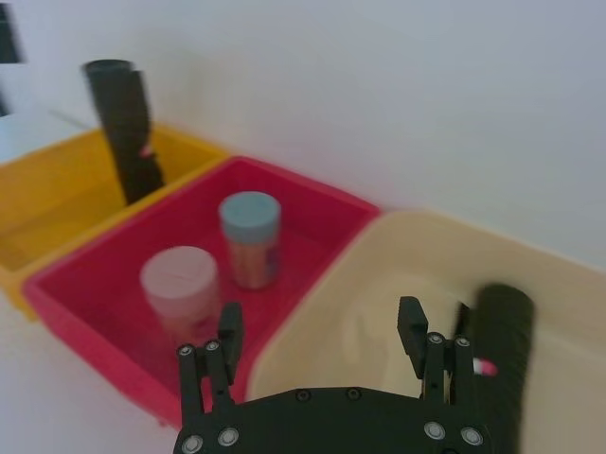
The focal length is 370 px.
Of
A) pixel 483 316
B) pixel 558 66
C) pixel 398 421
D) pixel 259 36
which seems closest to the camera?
pixel 398 421

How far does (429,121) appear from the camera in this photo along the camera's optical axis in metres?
0.32

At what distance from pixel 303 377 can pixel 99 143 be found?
14.82 inches

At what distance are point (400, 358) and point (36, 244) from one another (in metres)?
0.38

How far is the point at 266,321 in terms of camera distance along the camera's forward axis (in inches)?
12.98

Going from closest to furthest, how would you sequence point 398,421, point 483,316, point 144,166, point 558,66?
point 398,421 < point 558,66 < point 483,316 < point 144,166

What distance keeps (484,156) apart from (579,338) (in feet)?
0.55

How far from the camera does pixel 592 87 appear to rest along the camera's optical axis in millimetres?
243

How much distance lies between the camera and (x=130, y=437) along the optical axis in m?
0.26

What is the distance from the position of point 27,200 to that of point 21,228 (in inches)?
1.27

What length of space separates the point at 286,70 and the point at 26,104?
0.51 m

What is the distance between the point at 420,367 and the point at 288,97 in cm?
30.2

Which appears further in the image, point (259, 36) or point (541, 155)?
point (259, 36)

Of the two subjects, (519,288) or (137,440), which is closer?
(137,440)

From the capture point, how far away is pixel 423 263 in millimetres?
353

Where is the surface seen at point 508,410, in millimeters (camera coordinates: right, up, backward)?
(137, -123, -247)

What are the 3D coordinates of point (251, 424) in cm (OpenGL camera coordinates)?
(-1.5, -5.5, -10.3)

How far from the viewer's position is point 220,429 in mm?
101

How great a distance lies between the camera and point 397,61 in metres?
0.30

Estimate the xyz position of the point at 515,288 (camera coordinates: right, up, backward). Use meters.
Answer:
(0.179, -0.053, -0.315)

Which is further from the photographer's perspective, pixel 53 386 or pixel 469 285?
pixel 469 285

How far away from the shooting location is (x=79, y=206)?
44.0cm

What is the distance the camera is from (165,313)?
0.817ft
